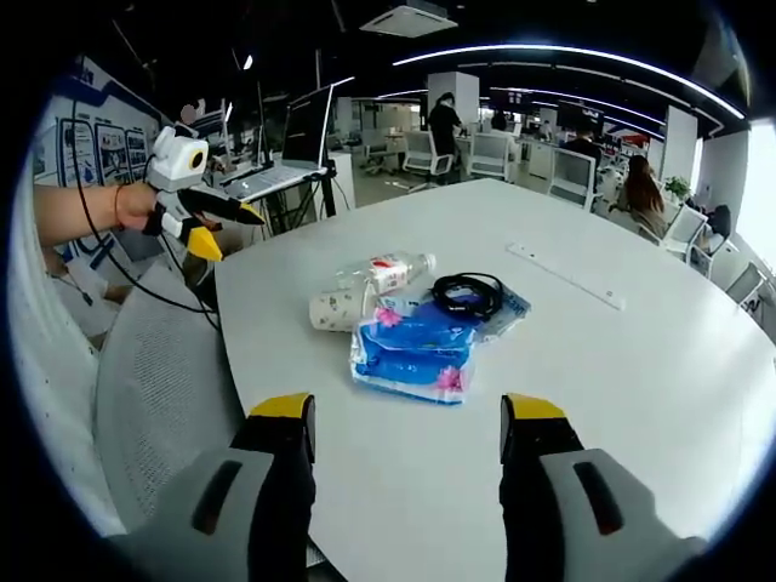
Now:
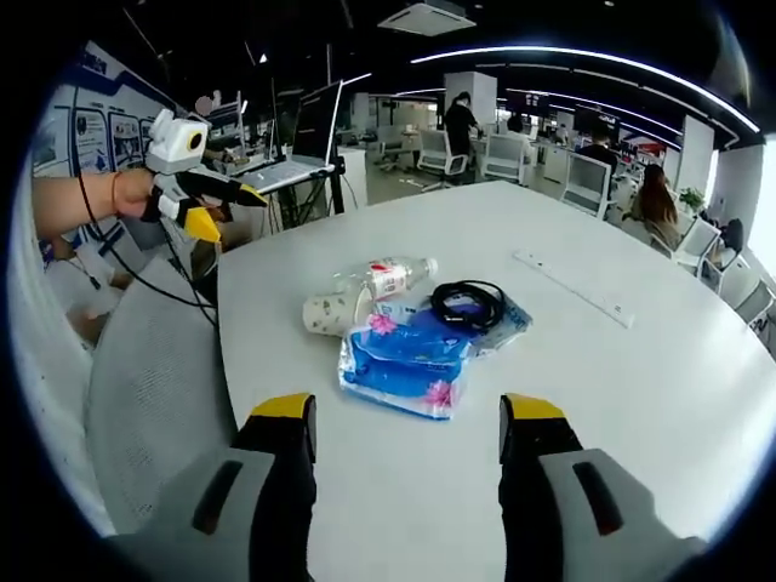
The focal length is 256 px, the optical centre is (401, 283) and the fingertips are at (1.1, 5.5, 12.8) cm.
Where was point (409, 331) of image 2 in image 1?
[414, 322]
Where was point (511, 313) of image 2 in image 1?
[509, 301]
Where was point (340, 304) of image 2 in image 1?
[346, 300]
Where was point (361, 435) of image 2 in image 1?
[373, 424]
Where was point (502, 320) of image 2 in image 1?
[501, 309]
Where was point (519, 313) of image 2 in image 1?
[518, 300]
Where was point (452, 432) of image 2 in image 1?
[463, 416]
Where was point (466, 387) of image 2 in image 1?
[474, 372]
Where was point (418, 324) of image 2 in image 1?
[422, 315]
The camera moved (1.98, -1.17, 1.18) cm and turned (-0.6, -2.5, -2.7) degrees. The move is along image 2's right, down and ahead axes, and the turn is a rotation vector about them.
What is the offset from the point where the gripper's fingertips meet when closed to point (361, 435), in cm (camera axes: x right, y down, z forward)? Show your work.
Same point in image 1: (373, 424)
Lens distortion: too large to triangulate
Depth by eye ≈ 23.2 cm
Right of the camera ≈ -4.1 cm
Down from the camera ≈ 16.0 cm
From the fingertips = (right, down, depth) - fingertips = (-4.1, 16.0, 23.2) - (1.1, 5.5, 12.8) = (-5.2, 10.5, 10.4) cm
If I closed now, would that point be between the fingertips? no
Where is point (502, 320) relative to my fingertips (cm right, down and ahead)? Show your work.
Same point in image 1: (501, 309)
Lens distortion: too large to triangulate
Depth by eye ≈ 34.1 cm
Right of the camera ≈ 14.4 cm
Down from the camera ≈ 5.2 cm
From the fingertips = (right, down, depth) - fingertips = (14.4, 5.2, 34.1) - (1.1, 5.5, 12.8) = (13.3, -0.3, 21.3) cm
If I closed now, would that point be between the fingertips? no
